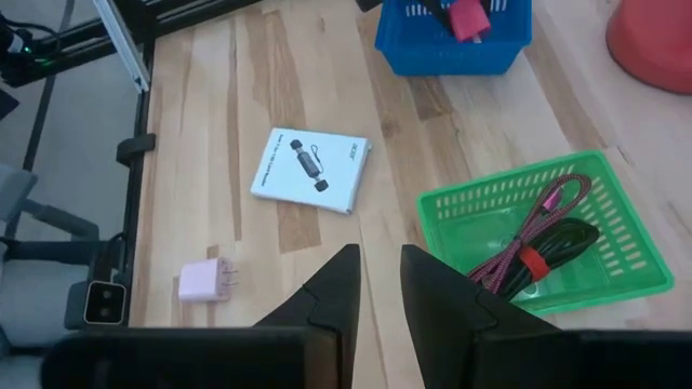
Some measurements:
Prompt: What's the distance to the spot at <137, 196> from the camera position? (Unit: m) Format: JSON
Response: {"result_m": 0.449}

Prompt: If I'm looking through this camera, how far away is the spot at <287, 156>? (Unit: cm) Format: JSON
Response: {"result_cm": 39.9}

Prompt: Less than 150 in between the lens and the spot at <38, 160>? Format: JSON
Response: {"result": true}

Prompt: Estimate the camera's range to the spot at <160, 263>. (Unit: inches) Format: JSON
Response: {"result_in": 15.9}

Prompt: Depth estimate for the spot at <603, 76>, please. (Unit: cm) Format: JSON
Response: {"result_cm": 35.9}

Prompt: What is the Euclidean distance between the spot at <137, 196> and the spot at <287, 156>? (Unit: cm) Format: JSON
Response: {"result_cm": 21.2}

